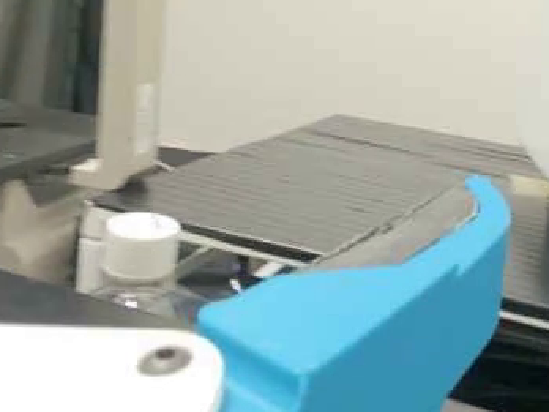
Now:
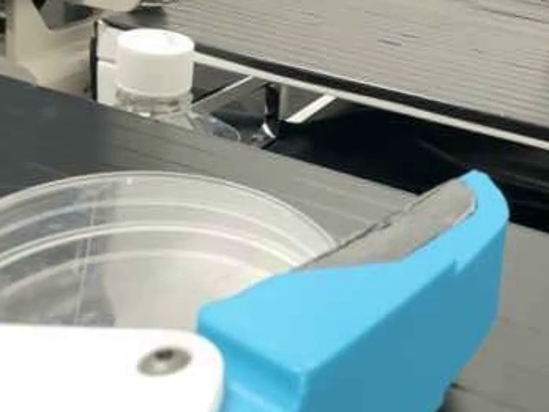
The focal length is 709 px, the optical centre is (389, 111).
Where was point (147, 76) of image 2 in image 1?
[133, 260]
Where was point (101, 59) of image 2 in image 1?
[85, 236]
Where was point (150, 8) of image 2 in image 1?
[132, 184]
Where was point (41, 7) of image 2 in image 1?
[31, 186]
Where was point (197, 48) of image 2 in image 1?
[181, 228]
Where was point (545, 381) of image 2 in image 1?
out of view
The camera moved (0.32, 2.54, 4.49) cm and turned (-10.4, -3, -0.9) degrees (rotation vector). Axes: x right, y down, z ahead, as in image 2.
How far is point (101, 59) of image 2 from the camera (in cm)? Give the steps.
Same point in image 1: (85, 236)
Lens distortion: small
With the camera's turn undone = (85, 236) rotated by (10.4, 3, 0.9) degrees = (131, 100)
Disparity in y = 100 - 59 = 41 px
Pixels from centre = 100 - 111 = -11 px
Depth = (focal length × move down - pixels from centre × move ahead) / disparity = (709 × 2.54 - (-11) × 4.49) / 41 = (1800.86 - (-49.39)) / 41 = 1850.25 / 41 = 45.1 cm
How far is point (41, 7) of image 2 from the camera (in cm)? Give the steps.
Same point in image 1: (31, 186)
Lens distortion: small
With the camera's turn undone = (31, 186) rotated by (10.4, 3, 0.9) degrees = (77, 51)
Disparity in y = 51 - 7 = 44 px
Pixels from centre = 51 - 111 = -60 px
Depth = (focal length × move down - pixels from centre × move ahead) / disparity = (709 × 2.54 - (-60) × 4.49) / 44 = (1800.86 - (-269.4)) / 44 = 2070.26 / 44 = 47.1 cm
